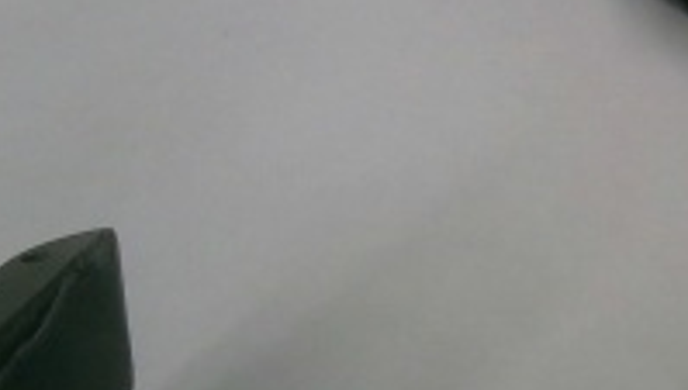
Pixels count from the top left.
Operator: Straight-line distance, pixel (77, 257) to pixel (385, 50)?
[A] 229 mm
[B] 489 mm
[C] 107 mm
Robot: C
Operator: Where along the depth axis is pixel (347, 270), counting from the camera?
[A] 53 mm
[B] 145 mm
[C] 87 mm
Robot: B
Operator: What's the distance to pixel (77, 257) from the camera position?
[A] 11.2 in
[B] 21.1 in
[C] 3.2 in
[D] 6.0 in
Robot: C
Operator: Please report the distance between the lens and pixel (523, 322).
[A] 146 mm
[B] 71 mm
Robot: A
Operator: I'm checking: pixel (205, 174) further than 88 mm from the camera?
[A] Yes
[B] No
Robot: A
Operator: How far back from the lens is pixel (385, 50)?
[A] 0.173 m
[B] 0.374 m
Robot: A
